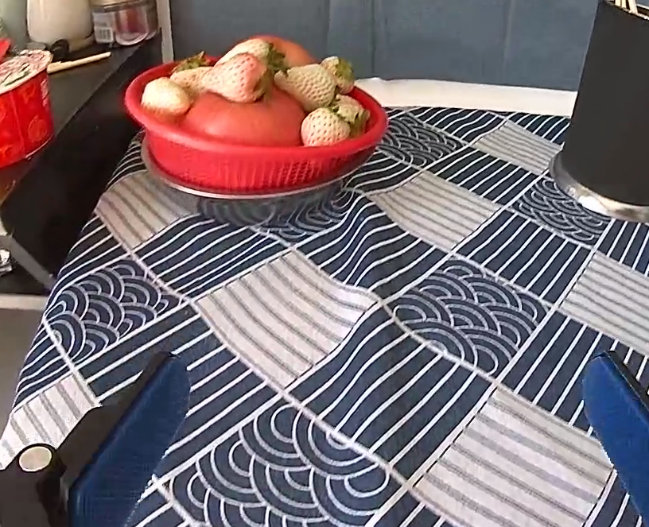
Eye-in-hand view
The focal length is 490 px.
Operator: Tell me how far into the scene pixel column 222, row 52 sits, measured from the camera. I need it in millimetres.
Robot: about 502 mm
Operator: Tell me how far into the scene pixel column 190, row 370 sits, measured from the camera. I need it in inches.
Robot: about 9.1 in
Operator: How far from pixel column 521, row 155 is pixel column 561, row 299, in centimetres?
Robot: about 18.6 cm
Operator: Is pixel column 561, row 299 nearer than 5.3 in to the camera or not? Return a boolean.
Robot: false
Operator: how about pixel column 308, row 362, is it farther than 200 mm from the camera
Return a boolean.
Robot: true
